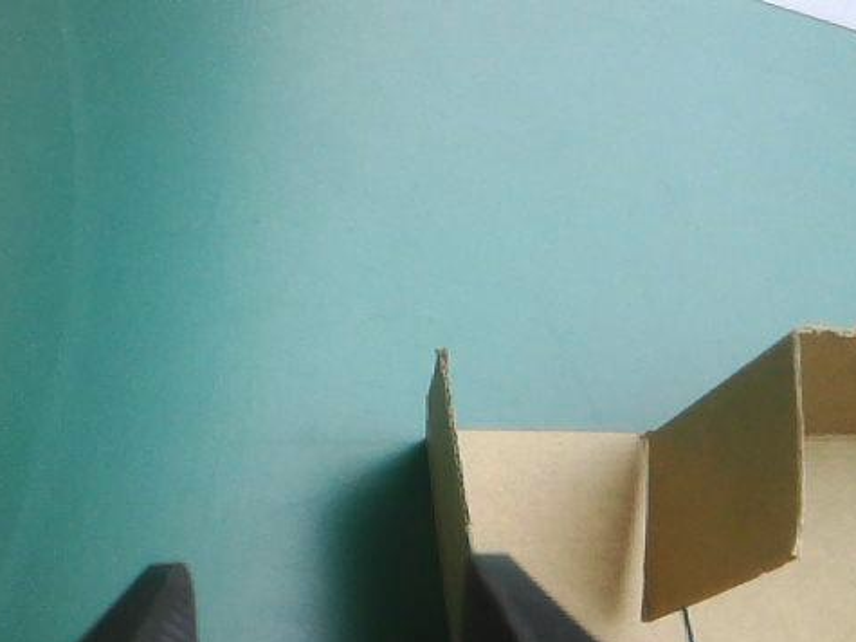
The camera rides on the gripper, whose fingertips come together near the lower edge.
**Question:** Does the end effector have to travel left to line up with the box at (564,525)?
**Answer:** No

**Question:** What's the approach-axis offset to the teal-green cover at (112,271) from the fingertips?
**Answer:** 27.4 cm

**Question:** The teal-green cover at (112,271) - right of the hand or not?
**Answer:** No

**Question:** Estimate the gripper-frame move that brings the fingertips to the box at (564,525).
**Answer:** Right 10.3 cm; down 11.6 cm; forward 23.0 cm

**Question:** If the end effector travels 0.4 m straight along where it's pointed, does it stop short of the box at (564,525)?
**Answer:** No

